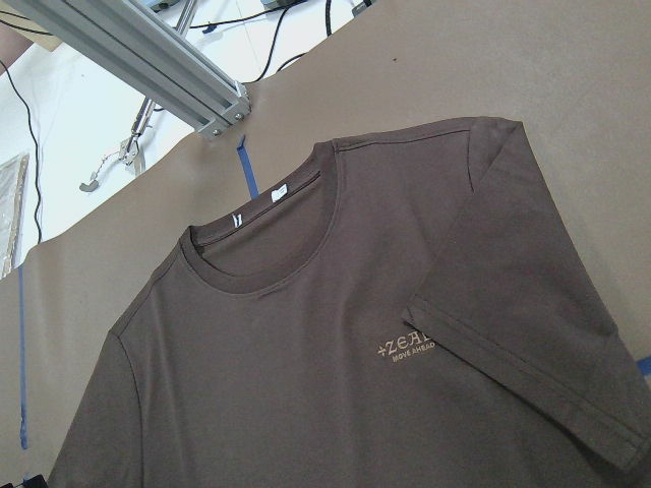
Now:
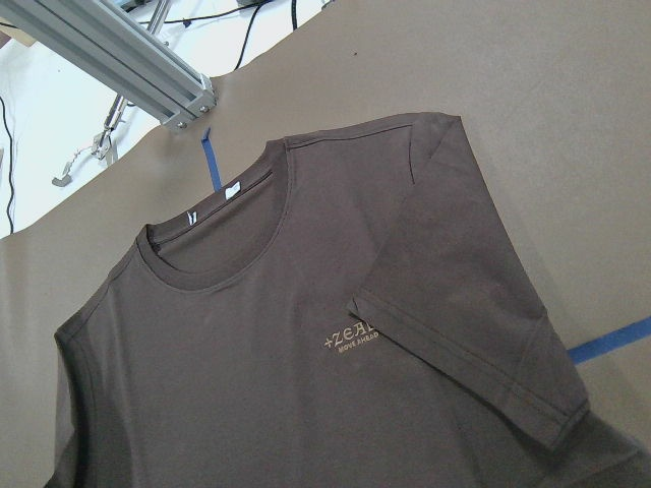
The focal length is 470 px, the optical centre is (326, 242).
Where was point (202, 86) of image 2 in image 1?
[238, 93]
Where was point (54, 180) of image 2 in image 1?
[81, 186]
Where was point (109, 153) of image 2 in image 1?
[136, 158]
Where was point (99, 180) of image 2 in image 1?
[132, 187]
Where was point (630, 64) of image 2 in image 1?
out of view
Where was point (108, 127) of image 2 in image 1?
[135, 133]
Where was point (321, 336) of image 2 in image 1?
[374, 344]
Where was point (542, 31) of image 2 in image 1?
[591, 34]
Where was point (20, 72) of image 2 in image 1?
[43, 78]
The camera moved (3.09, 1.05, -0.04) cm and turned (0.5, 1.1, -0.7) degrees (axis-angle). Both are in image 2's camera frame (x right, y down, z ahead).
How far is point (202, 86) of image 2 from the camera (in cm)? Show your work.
Same point in image 1: (238, 93)
Lens distortion: small
With the camera's turn undone = (238, 93) rotated by (-0.5, -1.1, 0.7) degrees = (231, 96)
Shift in x = 231 - 202 = 29 px
Pixels from centre = 231 - 326 = -95 px
Depth = (focal length · move right - pixels from centre · move ahead) / shift = (470 · 3.09 - (-95) · (-0.04)) / 29 = (1452.3 - 3.8) / 29 = 1448.5 / 29 = 49.9 cm
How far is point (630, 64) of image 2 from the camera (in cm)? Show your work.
Same point in image 1: out of view, so can't triangulate
Depth by eye ≈ 33.4 cm
